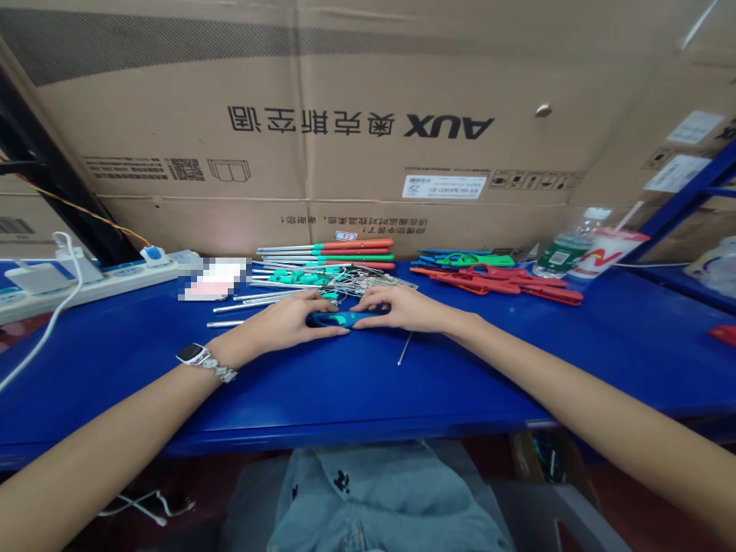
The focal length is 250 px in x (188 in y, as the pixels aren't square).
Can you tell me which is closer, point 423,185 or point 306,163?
point 306,163

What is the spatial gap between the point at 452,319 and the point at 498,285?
0.226 meters

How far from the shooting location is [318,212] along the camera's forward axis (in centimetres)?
45.9

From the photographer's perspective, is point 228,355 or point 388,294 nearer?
point 228,355

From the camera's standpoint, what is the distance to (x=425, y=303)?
0.308 meters

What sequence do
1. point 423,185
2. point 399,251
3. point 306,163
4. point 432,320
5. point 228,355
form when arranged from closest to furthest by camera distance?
1. point 228,355
2. point 432,320
3. point 306,163
4. point 423,185
5. point 399,251

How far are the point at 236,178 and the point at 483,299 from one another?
1.692 feet

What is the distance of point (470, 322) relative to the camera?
28.8 centimetres

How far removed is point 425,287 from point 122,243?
2.015 feet

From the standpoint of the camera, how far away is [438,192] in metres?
0.453

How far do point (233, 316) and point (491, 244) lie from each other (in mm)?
557

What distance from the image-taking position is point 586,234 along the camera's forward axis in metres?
0.491

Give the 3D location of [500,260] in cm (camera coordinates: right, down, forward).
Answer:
(27.4, -4.2, 53.0)

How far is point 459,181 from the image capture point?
0.443 metres

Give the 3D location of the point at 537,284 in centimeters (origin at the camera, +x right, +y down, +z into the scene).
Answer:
(31.6, 2.2, 48.3)

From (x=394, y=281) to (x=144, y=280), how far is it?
1.437 ft

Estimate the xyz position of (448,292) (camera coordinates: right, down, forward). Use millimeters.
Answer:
(156, 42, 492)

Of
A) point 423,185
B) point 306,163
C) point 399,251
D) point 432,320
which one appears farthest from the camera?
point 399,251

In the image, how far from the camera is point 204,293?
401mm

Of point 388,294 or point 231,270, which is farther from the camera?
point 231,270

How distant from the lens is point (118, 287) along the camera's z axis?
14.95 inches

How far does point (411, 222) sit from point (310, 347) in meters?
0.362

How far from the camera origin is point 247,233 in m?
0.473
